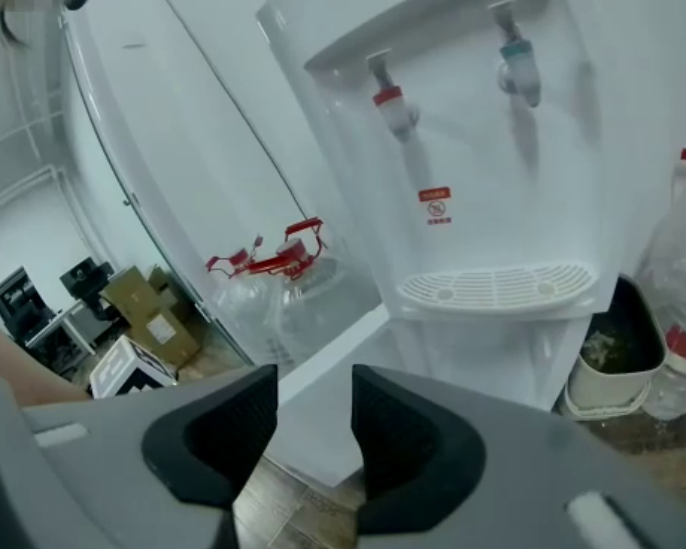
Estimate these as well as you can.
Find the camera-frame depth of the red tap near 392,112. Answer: Around 0.161 m.
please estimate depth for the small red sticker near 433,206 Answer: Around 0.242 m.
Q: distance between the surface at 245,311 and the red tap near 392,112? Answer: The distance is about 0.627 m.
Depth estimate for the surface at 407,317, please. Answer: It's about 0.322 m away.
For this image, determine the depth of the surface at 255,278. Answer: The surface at 255,278 sits about 0.608 m away.
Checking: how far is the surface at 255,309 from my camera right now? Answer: 0.618 m or so.
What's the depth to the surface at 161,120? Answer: Approximately 0.512 m.
